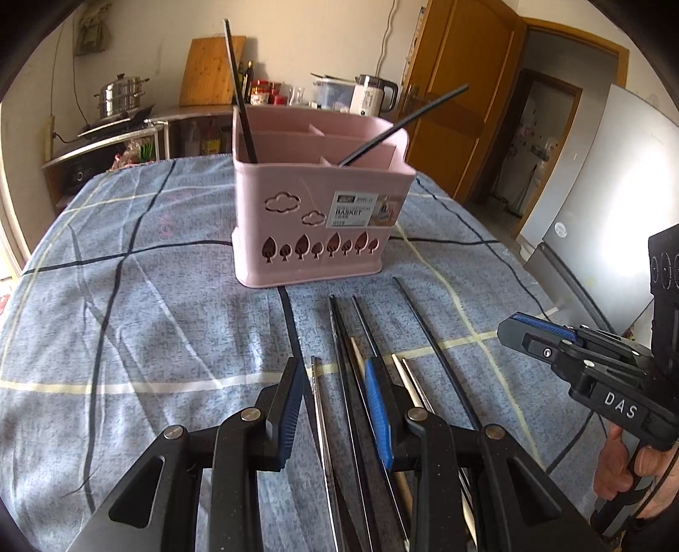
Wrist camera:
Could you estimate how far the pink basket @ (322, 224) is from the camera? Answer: About 203 millimeters.
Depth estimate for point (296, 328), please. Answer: About 198 millimeters.
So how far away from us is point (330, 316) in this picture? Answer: About 212 millimeters.
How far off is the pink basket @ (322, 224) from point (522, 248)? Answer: About 2654 millimeters.
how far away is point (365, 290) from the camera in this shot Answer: About 241 millimeters.
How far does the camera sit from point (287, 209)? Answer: About 182 millimeters.
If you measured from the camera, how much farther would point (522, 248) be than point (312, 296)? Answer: About 1844 millimeters.
